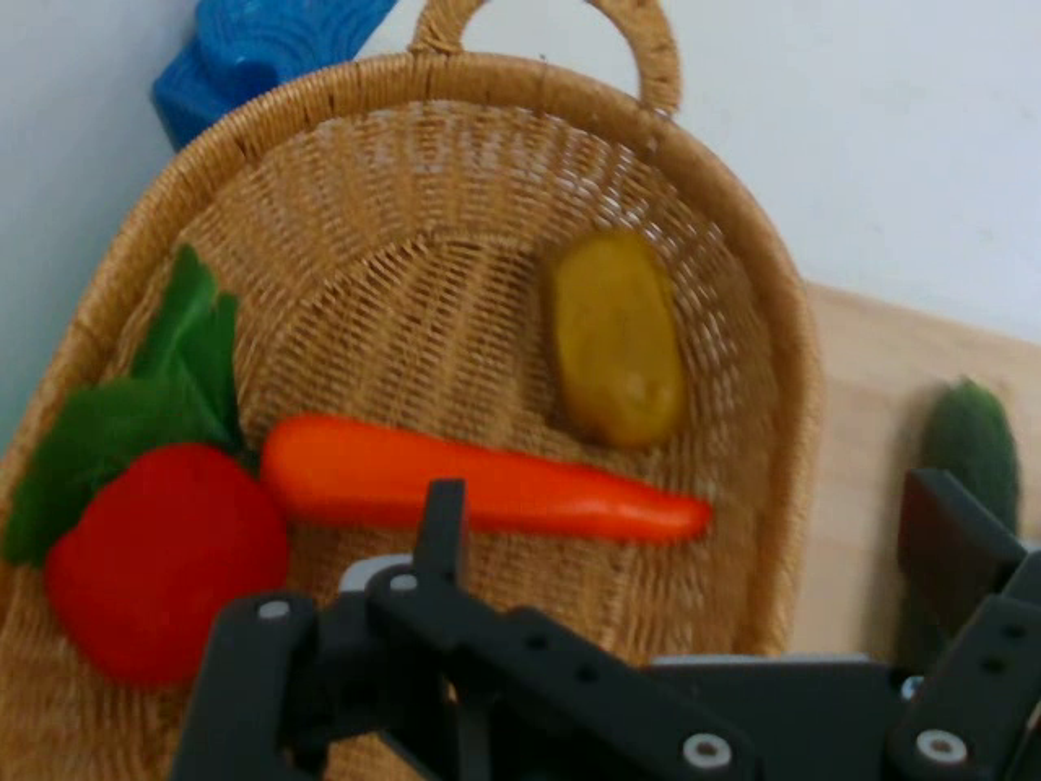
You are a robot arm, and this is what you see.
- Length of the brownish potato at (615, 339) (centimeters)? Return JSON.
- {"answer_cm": 9.1}
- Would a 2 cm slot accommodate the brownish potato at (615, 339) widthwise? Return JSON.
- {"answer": false}
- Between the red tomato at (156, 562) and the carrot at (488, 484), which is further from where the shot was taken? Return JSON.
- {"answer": "carrot"}
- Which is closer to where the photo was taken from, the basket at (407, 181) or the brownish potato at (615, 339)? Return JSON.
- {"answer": "brownish potato"}
